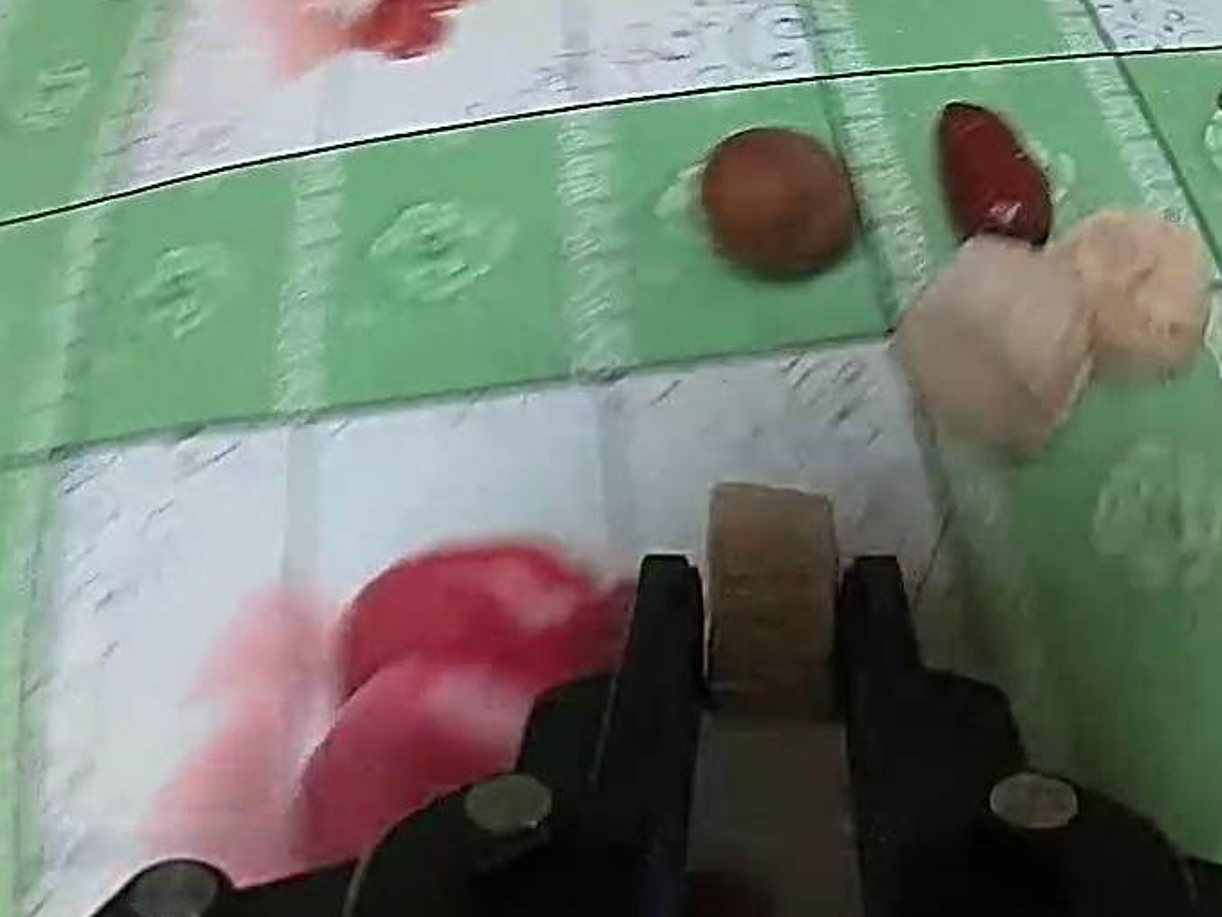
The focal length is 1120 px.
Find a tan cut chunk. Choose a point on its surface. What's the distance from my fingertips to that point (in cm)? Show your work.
Where the fingertips would meet: pixel (766, 592), depth ~ 13.1 cm
Tan cut chunk: pixel (774, 590), depth ~ 11.4 cm
Ahead = object depth - fingertip depth = 11.4 - 13.1 = -1.7 cm
Right of the fingertips ~ 0.1 cm
Down from the fingertips ~ -0.5 cm
Total distance = sqrt(ahead**2 + right**2 + down**2) = sqrt((-1.7)**2 + 0.1**2 + (-0.5)**2) = 1.8 cm
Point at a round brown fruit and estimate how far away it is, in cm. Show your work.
Position in the image: (778, 201)
Edge pixels: (760, 127), (798, 281)
Apparent span = sqrt((798 - 760)**2 + (281 - 127)**2) = 159 px
Real span ~ 2.5 cm
Depth = focal length * real span / apparent span = 1120 * 2.5 / 159 = 17.6 cm
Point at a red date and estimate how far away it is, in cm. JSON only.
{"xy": [995, 174], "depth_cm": 17.9}
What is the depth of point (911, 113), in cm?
20.5
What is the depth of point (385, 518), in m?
0.16
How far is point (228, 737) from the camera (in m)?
0.14
